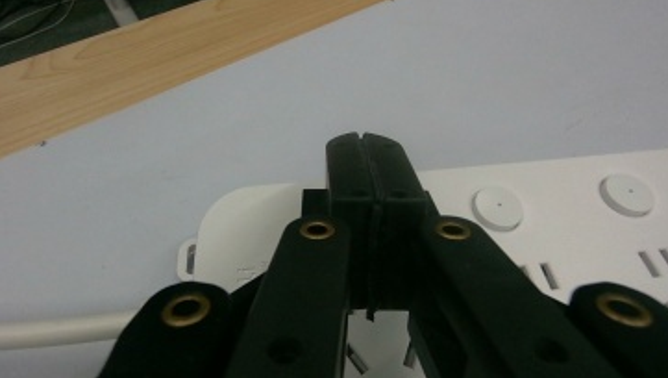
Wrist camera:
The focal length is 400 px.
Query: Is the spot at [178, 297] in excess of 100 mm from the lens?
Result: no
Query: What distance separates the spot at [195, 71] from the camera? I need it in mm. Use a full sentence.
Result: The distance from the camera to the spot at [195, 71] is 237 mm.
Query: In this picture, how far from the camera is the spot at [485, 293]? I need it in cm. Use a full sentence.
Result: Measured from the camera, the spot at [485, 293] is 6.1 cm away.
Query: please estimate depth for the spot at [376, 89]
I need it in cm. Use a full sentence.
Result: From where the picture was taken, the spot at [376, 89] is about 20.0 cm away.
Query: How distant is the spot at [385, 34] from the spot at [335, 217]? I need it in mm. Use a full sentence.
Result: A straight line from the spot at [335, 217] to the spot at [385, 34] would be 171 mm long.
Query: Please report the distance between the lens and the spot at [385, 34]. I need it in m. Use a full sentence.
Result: From the viewpoint of this photo, the spot at [385, 34] is 0.226 m away.
